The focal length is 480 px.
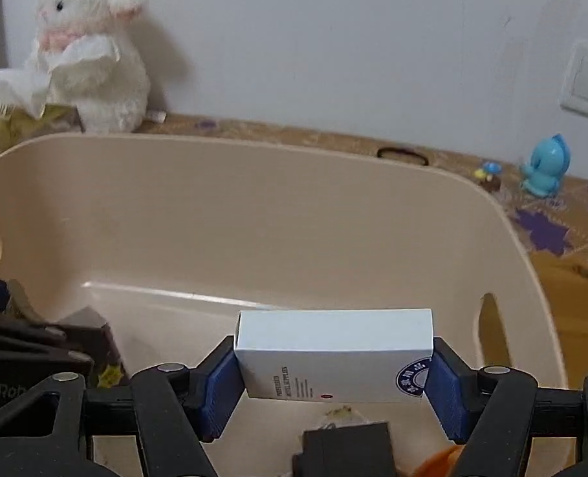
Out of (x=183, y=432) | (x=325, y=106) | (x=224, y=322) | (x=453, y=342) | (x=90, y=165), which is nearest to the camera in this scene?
(x=183, y=432)

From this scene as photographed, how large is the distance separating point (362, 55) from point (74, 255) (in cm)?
38.0

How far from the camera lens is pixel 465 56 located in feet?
1.628

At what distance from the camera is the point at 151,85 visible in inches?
23.53

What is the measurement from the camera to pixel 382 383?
12.6cm

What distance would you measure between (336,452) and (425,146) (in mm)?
452

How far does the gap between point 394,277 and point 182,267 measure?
0.140 metres

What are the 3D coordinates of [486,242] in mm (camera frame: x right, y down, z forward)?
(99, 2, 236)

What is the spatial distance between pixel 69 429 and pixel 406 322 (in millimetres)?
88

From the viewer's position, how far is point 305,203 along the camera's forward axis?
0.282 meters

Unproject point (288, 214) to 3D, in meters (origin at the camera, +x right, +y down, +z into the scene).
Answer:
(-0.003, -0.014, 0.287)

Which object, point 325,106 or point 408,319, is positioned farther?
point 325,106

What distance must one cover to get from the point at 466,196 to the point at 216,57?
1.361 ft

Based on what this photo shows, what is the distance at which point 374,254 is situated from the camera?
29.1cm

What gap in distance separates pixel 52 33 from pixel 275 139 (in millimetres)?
293

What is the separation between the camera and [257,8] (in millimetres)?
514

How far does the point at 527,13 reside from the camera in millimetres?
449

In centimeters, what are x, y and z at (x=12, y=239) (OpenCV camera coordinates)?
(-18.0, 0.1, 27.1)

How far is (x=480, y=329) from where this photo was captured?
0.233 m

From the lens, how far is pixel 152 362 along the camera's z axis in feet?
0.929

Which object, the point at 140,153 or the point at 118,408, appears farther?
the point at 140,153

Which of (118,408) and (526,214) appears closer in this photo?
(118,408)

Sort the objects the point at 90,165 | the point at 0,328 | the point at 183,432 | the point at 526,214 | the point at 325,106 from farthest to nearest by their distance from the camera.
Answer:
the point at 325,106, the point at 526,214, the point at 90,165, the point at 0,328, the point at 183,432
